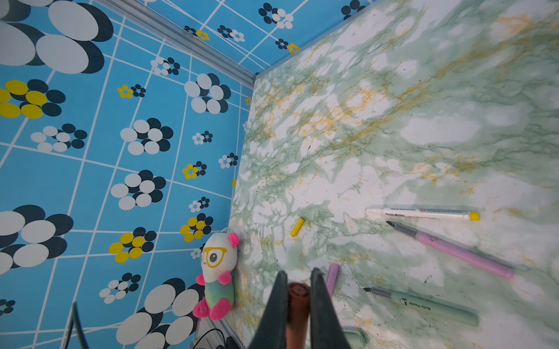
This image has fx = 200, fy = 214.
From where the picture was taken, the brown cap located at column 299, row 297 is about 7.6cm away.
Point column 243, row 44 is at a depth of 58.9cm.
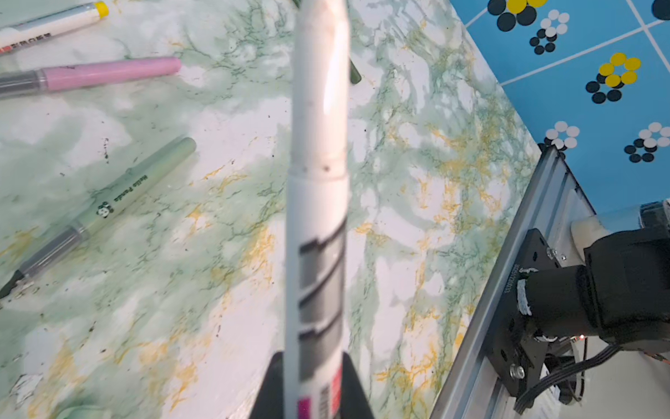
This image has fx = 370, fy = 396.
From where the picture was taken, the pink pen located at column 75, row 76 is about 19.2cm away.
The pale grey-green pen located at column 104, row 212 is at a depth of 18.9cm.
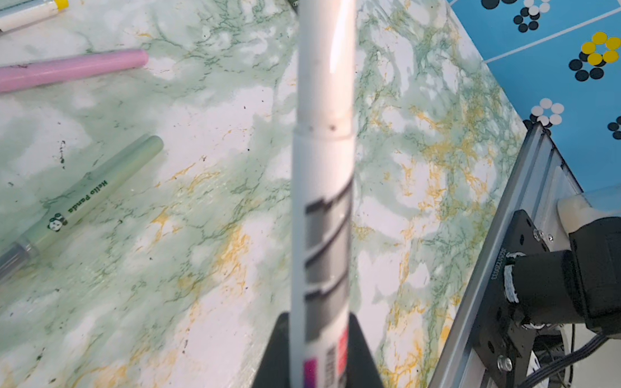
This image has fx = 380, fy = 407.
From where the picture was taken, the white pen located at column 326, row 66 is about 5.0cm away.
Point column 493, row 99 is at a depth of 54.3cm.
